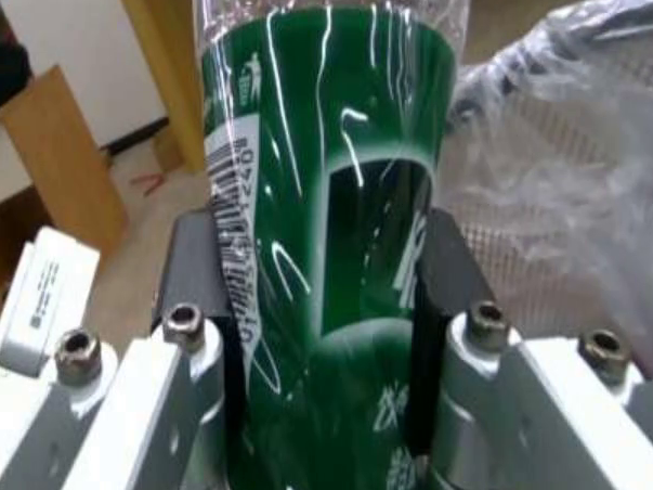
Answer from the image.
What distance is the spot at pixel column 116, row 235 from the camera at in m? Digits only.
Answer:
1.54
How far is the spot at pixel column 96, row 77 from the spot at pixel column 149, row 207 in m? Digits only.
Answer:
0.71
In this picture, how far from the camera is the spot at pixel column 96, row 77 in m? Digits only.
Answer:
2.05
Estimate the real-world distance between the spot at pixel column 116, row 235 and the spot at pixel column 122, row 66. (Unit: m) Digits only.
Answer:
0.72
